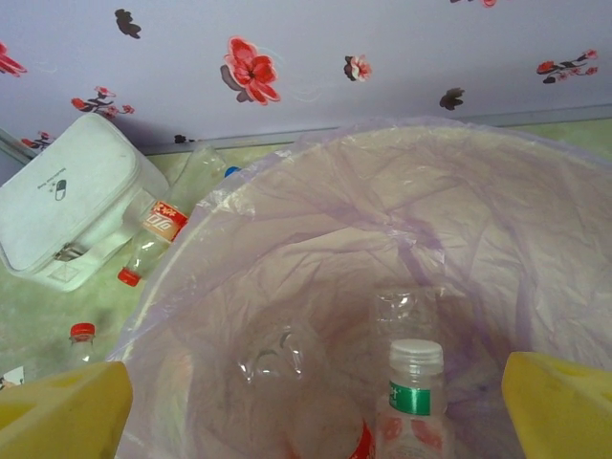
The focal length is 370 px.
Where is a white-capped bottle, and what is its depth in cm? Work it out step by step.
Pixel: (415, 402)
Opposite edges: (382, 399), (445, 399)
Apparent size = 445 − 382 = 63 px
Physical size ≈ 4.5 cm
Depth = focal length × physical size / apparent size = 370 × 4.5 / 63 = 26.4 cm
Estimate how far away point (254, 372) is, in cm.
26.0
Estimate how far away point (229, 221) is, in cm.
21.0
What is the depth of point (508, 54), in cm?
46.1
